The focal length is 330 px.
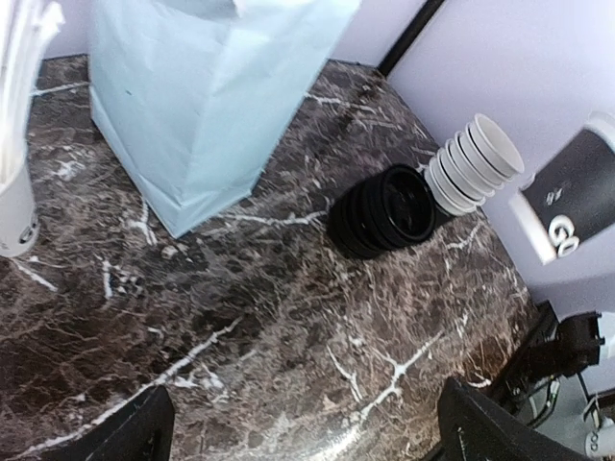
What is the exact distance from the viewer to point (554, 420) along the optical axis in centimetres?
41.7

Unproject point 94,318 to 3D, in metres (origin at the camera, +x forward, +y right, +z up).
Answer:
(0.253, -0.186, -0.078)

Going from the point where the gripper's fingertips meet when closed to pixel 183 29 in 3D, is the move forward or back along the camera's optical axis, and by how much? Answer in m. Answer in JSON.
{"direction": "forward", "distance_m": 0.074}

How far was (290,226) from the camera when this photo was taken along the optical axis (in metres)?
0.40

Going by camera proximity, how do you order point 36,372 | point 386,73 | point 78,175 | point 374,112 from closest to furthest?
1. point 36,372
2. point 78,175
3. point 374,112
4. point 386,73

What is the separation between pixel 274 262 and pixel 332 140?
250 mm

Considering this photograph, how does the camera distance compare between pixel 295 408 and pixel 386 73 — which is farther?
pixel 386 73

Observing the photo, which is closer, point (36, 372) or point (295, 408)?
point (36, 372)

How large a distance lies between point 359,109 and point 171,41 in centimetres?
49.2

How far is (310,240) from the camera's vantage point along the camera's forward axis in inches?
15.69

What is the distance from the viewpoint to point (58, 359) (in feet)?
0.72

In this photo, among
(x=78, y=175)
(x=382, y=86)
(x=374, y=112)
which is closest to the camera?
(x=78, y=175)

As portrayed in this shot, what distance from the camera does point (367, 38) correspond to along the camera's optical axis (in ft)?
2.31

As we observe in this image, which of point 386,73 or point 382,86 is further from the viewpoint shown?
point 386,73

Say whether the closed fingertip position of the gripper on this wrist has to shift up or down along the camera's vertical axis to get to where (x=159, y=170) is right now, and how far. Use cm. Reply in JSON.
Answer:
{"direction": "up", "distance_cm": 10.7}

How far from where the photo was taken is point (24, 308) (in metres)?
0.22

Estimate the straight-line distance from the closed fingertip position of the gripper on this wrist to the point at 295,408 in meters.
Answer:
0.23

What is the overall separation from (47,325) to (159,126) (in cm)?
20.3

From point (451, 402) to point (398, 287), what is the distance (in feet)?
1.12

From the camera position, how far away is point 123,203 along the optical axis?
320 millimetres

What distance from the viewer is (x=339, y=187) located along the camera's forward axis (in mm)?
467

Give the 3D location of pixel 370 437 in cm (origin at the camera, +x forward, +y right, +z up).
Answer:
(30.0, 7.6, -21.9)

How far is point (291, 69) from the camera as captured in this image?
225 millimetres

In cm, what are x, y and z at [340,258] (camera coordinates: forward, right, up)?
(40.3, 5.1, -3.3)

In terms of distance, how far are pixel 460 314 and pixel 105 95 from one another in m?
0.54

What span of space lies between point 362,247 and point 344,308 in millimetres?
73

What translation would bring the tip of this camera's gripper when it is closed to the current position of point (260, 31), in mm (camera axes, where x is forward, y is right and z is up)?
(68, -24, 166)
